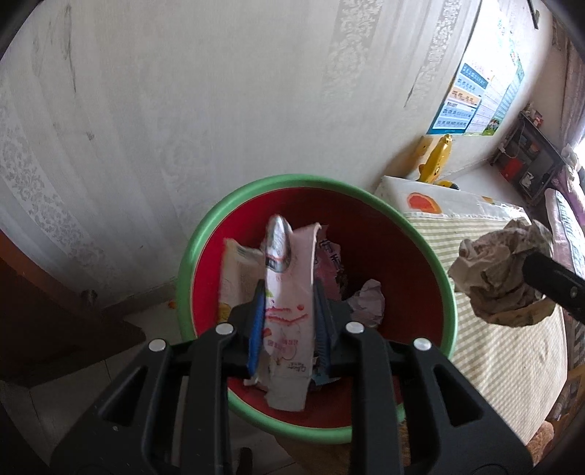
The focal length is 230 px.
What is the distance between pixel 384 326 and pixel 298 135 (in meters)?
0.33

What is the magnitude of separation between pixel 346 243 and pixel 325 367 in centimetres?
22.4

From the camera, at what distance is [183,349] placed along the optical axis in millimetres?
72

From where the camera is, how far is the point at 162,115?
21.9 centimetres

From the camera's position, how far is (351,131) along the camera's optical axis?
16.43 inches

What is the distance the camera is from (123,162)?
234 millimetres

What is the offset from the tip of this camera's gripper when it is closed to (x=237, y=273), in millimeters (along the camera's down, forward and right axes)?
(-5, 19, -37)

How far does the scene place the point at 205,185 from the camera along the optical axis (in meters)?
0.35

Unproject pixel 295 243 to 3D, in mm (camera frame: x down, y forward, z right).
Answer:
(8, 124, 3)

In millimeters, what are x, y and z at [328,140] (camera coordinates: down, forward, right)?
(-174, 408, 72)

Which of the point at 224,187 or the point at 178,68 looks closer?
the point at 178,68

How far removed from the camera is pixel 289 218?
257mm

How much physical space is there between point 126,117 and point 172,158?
0.323ft

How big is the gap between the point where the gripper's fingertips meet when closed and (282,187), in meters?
0.12

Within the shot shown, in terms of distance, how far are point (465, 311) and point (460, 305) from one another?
0.01m

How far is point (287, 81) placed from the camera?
268mm

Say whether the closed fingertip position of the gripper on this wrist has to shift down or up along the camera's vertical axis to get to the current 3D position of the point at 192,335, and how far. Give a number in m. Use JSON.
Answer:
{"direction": "down", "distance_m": 0.038}

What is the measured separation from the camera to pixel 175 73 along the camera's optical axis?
0.610 ft

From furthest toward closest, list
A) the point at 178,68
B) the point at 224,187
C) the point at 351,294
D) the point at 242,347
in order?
the point at 224,187
the point at 351,294
the point at 178,68
the point at 242,347

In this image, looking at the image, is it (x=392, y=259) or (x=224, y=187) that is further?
(x=224, y=187)

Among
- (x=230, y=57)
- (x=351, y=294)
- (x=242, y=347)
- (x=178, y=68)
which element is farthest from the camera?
(x=351, y=294)

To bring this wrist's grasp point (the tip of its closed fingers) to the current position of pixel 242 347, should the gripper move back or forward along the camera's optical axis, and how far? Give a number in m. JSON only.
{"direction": "back", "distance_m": 0.058}

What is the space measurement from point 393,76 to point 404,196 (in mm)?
259

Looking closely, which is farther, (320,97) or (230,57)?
(320,97)

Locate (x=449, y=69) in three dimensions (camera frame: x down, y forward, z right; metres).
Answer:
(-0.417, 0.359, 0.413)

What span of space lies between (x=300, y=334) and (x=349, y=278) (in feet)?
0.70

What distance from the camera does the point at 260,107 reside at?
286mm
